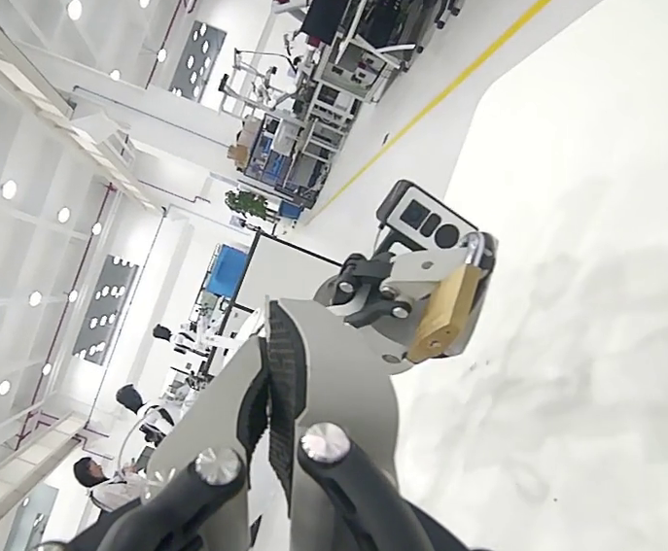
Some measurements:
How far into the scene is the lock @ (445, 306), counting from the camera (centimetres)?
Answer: 22.6 cm.
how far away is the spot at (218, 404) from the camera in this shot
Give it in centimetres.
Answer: 10.0 cm.
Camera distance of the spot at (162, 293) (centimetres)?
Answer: 611.9 cm.
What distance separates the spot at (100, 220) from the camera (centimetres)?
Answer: 604.8 cm.
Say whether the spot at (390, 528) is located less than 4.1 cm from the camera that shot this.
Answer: No.
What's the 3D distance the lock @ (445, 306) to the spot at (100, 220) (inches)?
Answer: 263.5 in.
